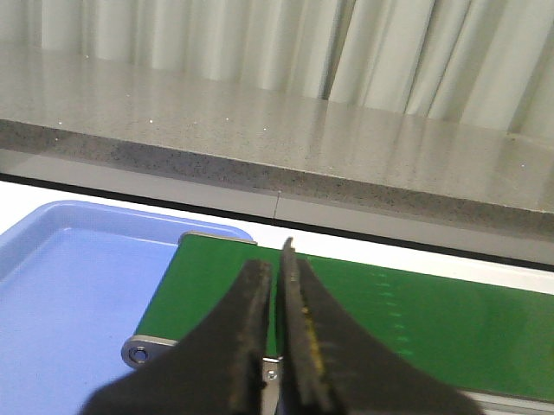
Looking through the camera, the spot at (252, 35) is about 1.096 m away.
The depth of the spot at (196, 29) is 1.093 m.
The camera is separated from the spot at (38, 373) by 0.336 m.
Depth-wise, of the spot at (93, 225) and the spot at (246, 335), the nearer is the spot at (246, 335).
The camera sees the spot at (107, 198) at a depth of 0.633 m.
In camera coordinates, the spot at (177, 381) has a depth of 0.061 m.
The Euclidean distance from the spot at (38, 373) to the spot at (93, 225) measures 0.224 m.
